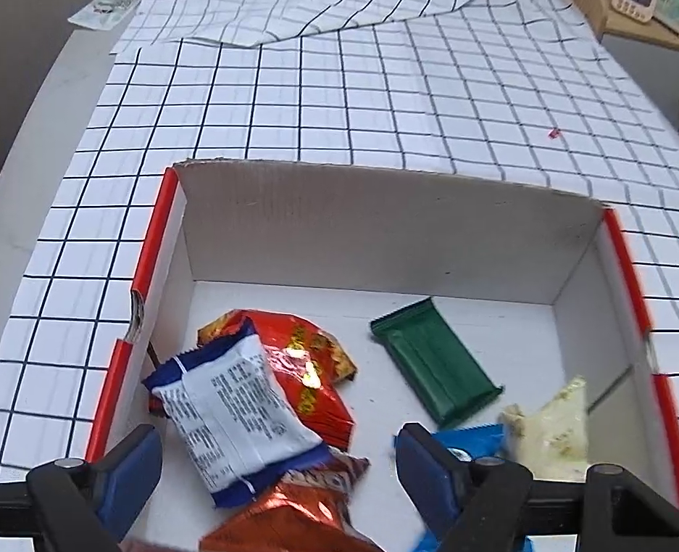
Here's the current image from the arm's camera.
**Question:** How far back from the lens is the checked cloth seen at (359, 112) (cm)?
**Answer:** roughly 54.1 centimeters

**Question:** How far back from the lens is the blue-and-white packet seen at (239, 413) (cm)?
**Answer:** roughly 25.1 centimeters

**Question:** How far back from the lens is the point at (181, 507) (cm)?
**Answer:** roughly 28.5 centimeters

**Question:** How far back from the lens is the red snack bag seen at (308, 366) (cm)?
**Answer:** roughly 27.7 centimeters

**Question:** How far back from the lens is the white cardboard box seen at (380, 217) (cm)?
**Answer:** roughly 34.2 centimeters

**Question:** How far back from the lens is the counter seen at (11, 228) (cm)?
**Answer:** roughly 40.9 centimeters

